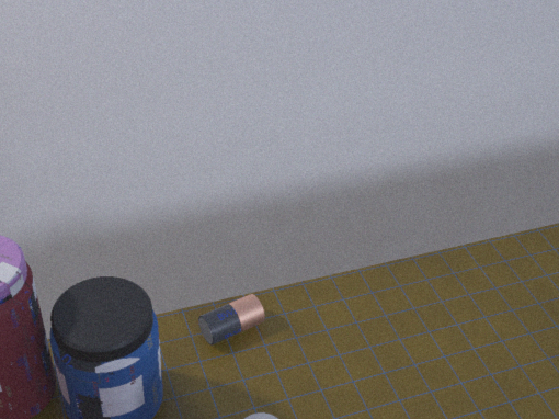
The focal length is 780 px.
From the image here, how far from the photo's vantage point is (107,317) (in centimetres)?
53.2

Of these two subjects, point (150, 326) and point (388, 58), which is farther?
point (388, 58)

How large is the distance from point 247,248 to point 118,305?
1.912ft

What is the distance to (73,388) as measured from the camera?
1.774 ft

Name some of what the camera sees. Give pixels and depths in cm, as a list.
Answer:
- jar [106, 355]: 51.6 cm
- battery [231, 319]: 64.2 cm

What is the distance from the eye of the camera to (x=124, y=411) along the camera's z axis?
1.826 feet

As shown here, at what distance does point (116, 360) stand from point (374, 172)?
0.65 meters

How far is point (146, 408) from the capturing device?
572 millimetres

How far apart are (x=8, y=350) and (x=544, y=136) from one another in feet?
2.97

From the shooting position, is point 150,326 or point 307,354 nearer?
point 150,326

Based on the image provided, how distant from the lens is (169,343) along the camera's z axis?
2.129ft

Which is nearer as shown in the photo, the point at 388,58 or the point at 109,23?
the point at 109,23

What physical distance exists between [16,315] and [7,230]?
467 millimetres

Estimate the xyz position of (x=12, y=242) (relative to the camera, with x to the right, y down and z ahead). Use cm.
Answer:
(-18.0, 2.3, 52.7)

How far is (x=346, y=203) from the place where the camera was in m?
1.13

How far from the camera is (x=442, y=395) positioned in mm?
626

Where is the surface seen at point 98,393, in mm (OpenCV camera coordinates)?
(-125, 127, 536)

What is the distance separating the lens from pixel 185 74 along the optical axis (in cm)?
89.6
